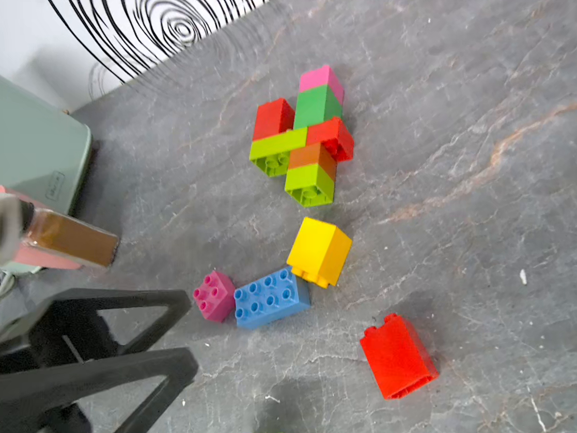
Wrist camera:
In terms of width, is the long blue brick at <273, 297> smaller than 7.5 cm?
Yes.

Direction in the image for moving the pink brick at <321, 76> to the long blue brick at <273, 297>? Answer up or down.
Down.

